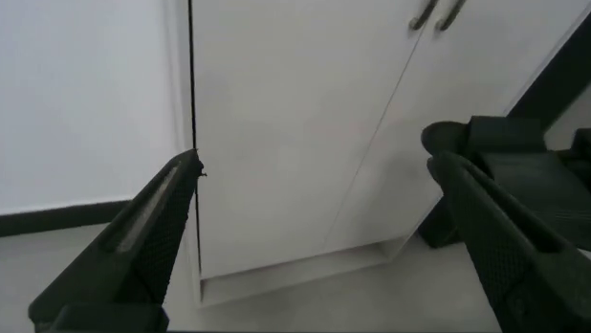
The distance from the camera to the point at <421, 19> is 29.3 centimeters.
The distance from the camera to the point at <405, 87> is 35.4 centimeters.
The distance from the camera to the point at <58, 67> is 43.2 centimeters.
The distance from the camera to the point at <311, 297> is 65.0 centimeters.
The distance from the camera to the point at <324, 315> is 63.2 centimeters.
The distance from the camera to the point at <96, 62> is 44.3 centimeters.
